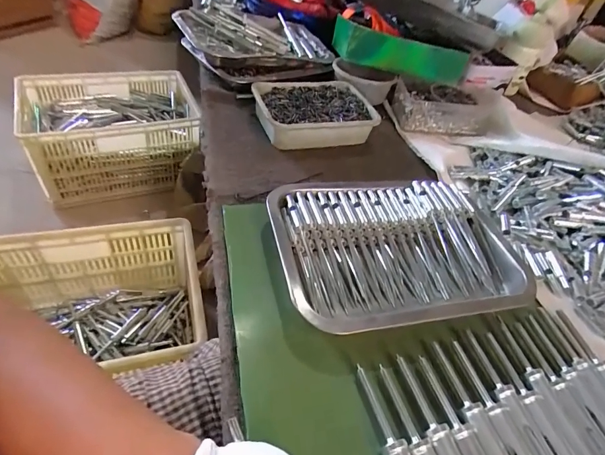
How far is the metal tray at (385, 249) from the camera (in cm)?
39.9
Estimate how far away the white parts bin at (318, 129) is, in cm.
57.4
